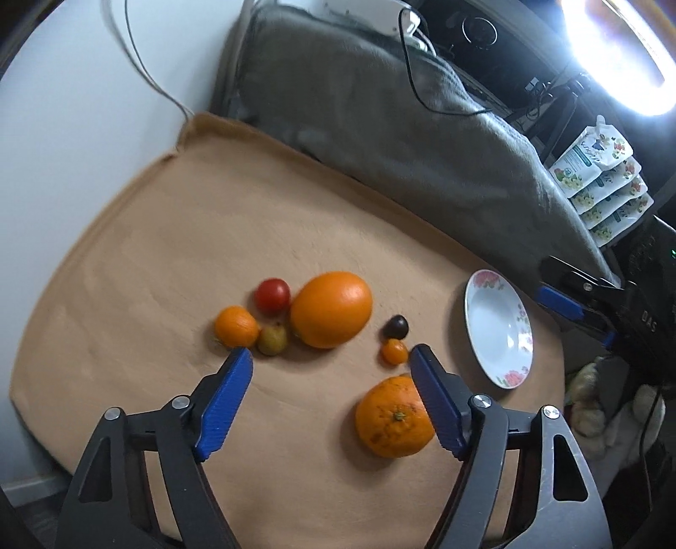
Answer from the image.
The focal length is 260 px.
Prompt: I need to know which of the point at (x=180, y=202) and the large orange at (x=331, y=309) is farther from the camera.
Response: The point at (x=180, y=202).

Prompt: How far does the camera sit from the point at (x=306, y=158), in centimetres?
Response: 32.0 centimetres.

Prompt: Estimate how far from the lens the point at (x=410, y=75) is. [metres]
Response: 0.207 metres.

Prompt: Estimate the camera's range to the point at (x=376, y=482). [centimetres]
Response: 19.1 centimetres.

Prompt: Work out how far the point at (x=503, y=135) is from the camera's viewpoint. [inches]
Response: 9.0 inches.

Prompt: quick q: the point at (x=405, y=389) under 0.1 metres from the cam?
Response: No.

